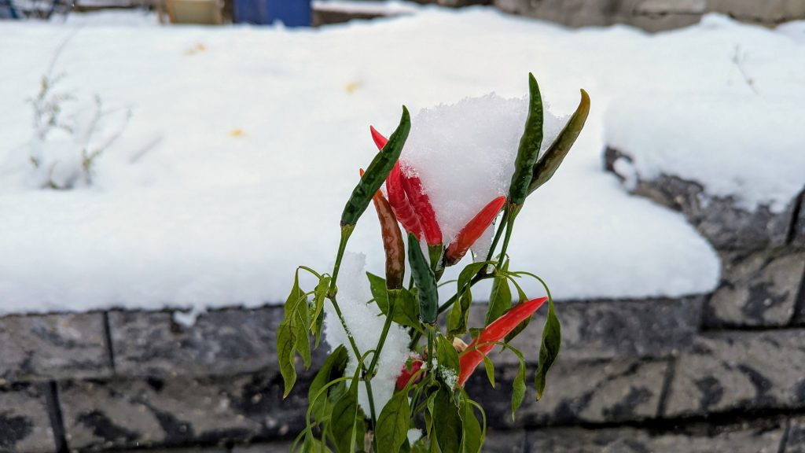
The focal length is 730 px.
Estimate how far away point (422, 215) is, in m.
0.350
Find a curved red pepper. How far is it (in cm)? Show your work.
Location: (398, 193)
Edges: (370, 126), (417, 237)
Span in pixels = √((417 − 370)² + (237 − 126)²) = 121 px
True span ≈ 5.7 cm
Depth = focal length × true span ÷ span in pixels = 730 × 5.7 ÷ 121 = 34.4 cm
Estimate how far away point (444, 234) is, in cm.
36.3
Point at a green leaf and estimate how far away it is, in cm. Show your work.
Location: (293, 335)
Edges: (285, 396), (298, 269)
Span in pixels = √((298 − 285)² + (396 − 269)²) = 128 px
True span ≈ 6.2 cm
Depth = focal length × true span ÷ span in pixels = 730 × 6.2 ÷ 128 = 35.4 cm
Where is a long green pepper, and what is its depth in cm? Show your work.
Location: (528, 145)
Edges: (518, 203), (533, 74)
Span in pixels = √((533 − 518)² + (203 − 74)²) = 130 px
True span ≈ 5.6 cm
Depth = focal length × true span ÷ span in pixels = 730 × 5.6 ÷ 130 = 31.4 cm
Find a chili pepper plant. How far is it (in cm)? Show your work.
Location: (422, 310)
Edges: (344, 451), (538, 87)
Span in pixels = √((538 − 344)² + (451 − 87)²) = 412 px
True span ≈ 19.7 cm
Depth = focal length × true span ÷ span in pixels = 730 × 19.7 ÷ 412 = 34.9 cm
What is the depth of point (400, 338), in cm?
39.3
